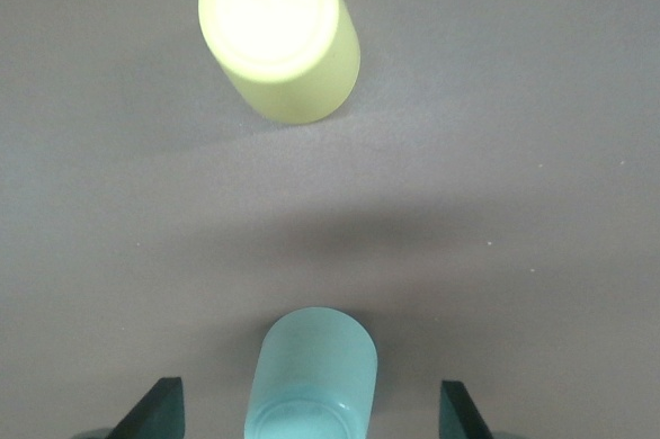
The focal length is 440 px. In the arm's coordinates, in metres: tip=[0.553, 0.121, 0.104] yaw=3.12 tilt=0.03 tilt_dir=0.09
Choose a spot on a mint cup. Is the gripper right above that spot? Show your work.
Mint cup: at (311, 413)
Spot straight below the gripper: (330, 313)
Offset right in the image ≈ -0.005 m
Offset up in the image ≈ -0.022 m
Image right, in the arm's axes = (cos(yaw), sin(yaw)) = (cos(3.12), sin(3.12)) = (-1.000, 0.022)
Image up, in the arm's axes = (-sin(yaw), cos(yaw)) = (-0.022, -1.000)
Move = offset right × image right + offset up × image up = -0.005 × (-1.000, 0.022) + (-0.022) × (-0.022, -1.000) = (0.005, 0.022) m
Goal = tip + move = (0.553, 0.121) + (0.005, 0.022) = (0.558, 0.143) m
Length of the move = √(0.005² + 0.022²) = 0.023 m
Lined up (within 0.02 m)? 0.023 ≥ 0.02, so no
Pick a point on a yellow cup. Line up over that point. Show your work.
Yellow cup: at (279, 38)
Spot straight below the gripper: (330, 313)
Offset right in the image ≈ -0.014 m
Offset up in the image ≈ 0.135 m
Image right, in the arm's axes = (cos(yaw), sin(yaw)) = (cos(3.12), sin(3.12)) = (-1.000, 0.022)
Image up, in the arm's axes = (-sin(yaw), cos(yaw)) = (-0.022, -1.000)
Move = offset right × image right + offset up × image up = -0.014 × (-1.000, 0.022) + 0.135 × (-0.022, -1.000) = (0.011, -0.135) m
Goal = tip + move = (0.553, 0.121) + (0.011, -0.135) = (0.564, -0.014) m
Length of the move = √(0.011² + (-0.135)²) = 0.135 m
Already lined up (within 0.02 m)? 0.135 ≥ 0.02, so no
